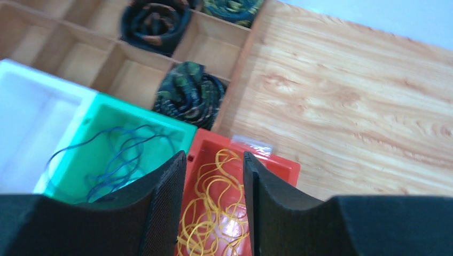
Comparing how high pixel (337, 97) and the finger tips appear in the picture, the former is higher.
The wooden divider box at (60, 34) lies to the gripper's left.
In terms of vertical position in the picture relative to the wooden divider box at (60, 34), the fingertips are further down.
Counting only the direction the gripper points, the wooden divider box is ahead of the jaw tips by 8.9 inches.
